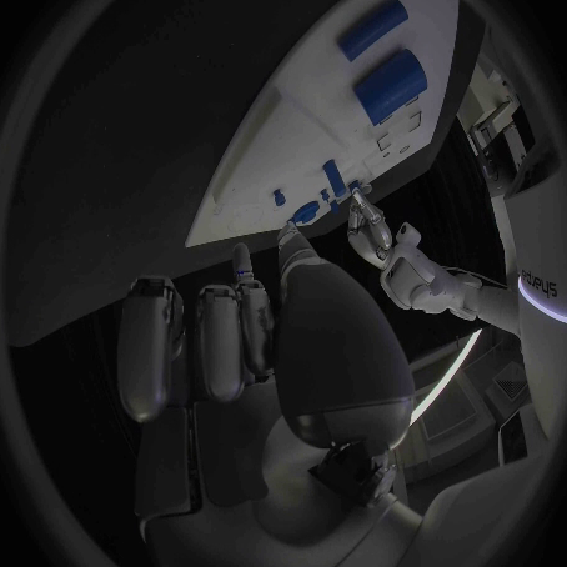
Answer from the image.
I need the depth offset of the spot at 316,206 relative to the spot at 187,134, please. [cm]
24.5 cm
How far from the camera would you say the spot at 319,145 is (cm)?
14.9 cm
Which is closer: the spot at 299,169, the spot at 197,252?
the spot at 299,169
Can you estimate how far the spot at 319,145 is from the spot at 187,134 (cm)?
12.4 cm
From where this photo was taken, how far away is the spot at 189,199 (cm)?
15.8 cm
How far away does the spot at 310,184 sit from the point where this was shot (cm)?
22.2 cm
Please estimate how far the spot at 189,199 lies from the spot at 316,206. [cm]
25.7 cm
